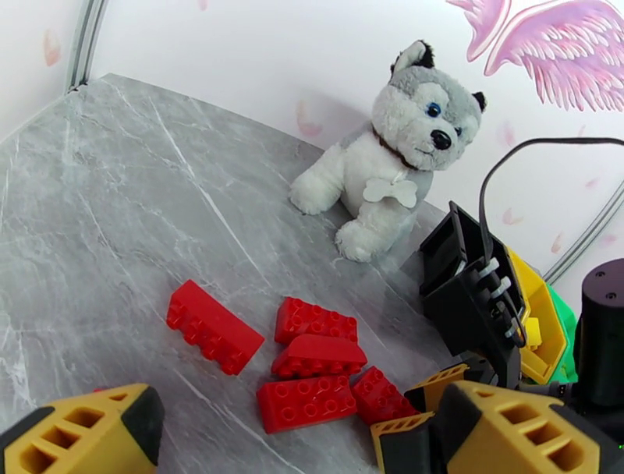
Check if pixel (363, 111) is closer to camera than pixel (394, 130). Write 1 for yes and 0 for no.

0

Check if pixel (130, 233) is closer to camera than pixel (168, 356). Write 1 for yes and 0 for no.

0

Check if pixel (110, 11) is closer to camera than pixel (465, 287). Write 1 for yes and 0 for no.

0

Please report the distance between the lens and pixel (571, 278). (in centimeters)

65.7

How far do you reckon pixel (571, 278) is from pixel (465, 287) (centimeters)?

82.8

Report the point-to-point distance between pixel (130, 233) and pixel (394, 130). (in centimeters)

25.1

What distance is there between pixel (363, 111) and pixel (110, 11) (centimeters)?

45.8

